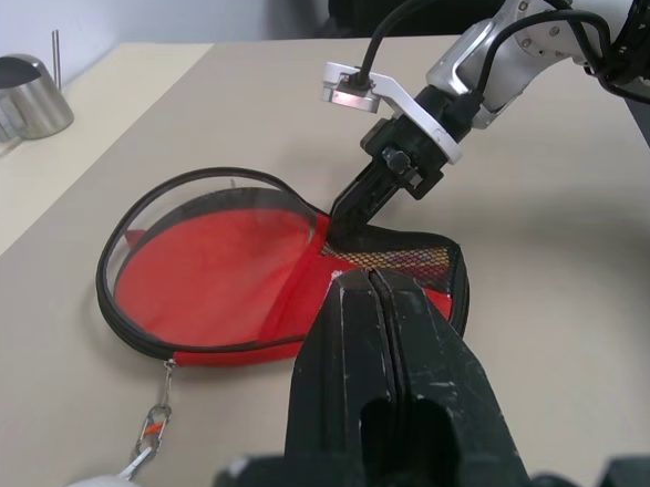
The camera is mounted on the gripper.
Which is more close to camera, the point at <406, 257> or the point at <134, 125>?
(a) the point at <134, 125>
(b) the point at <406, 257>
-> b
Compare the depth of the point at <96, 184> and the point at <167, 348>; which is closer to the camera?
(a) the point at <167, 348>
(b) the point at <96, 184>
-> a
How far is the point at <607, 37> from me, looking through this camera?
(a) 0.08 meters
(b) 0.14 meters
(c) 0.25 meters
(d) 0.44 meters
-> c
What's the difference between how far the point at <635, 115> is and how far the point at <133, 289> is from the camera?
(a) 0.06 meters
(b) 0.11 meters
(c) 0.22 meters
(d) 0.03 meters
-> b
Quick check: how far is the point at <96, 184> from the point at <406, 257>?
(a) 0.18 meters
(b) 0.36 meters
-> b
